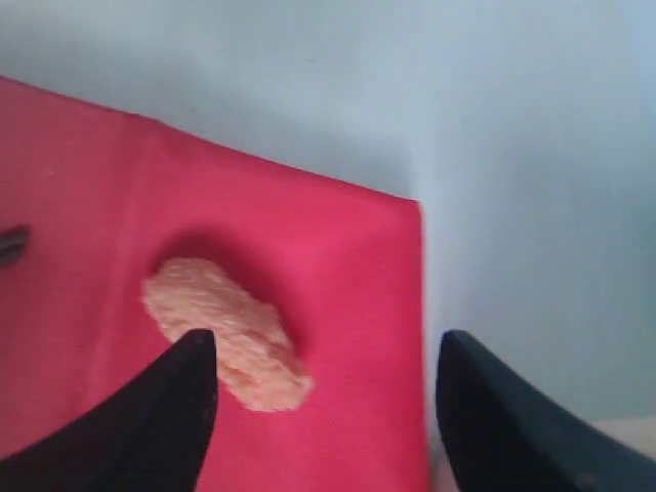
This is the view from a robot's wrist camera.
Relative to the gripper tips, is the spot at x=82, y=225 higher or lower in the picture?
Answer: In the picture, the spot at x=82, y=225 appears higher than the gripper tips.
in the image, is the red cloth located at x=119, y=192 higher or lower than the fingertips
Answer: In the image, the red cloth located at x=119, y=192 appears higher than the fingertips.
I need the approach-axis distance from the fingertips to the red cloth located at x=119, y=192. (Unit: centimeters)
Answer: Still 9.7 cm.
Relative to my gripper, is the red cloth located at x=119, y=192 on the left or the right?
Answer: The answer is left.
